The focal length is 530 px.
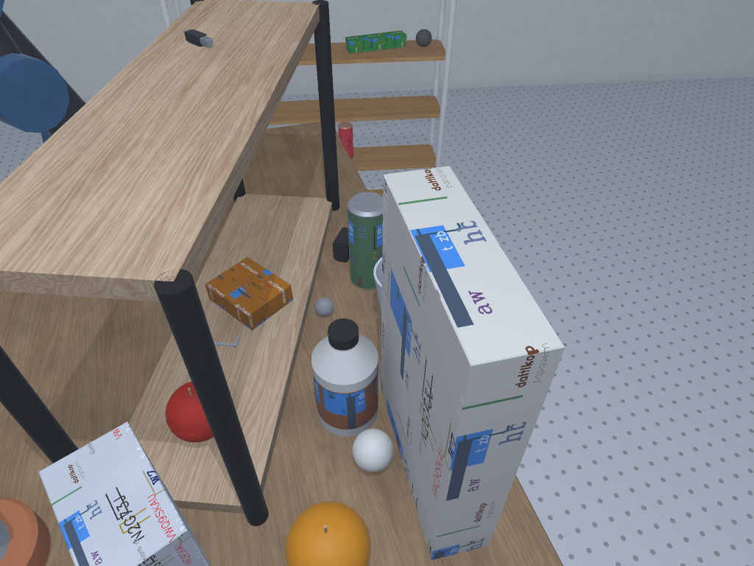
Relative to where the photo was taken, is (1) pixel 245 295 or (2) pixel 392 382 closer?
(2) pixel 392 382

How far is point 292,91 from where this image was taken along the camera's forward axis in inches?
114.35

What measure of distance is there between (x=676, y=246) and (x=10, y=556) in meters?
2.13

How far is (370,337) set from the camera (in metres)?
0.69

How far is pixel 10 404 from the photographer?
15.62 inches

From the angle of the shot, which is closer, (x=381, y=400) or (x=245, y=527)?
(x=245, y=527)

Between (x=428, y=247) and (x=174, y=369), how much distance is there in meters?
0.40

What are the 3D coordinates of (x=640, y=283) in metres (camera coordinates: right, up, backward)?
(0.913, -0.001, -1.846)

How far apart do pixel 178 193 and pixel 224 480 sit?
306 mm

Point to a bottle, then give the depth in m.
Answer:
[346,379], 0.520 m

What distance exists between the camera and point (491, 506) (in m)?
0.44

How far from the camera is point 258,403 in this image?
1.958 ft

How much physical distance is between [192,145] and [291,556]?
34.6 cm

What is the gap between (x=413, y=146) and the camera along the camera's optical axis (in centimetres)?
210.0

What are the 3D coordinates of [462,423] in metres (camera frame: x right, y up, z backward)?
(0.053, -0.088, -0.333)

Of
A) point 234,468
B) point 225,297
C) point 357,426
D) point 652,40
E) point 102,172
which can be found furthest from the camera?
point 652,40

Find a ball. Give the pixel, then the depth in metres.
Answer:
(372,449), 0.532 metres

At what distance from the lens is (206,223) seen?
1.145 feet

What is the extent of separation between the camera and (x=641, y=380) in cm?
154.9
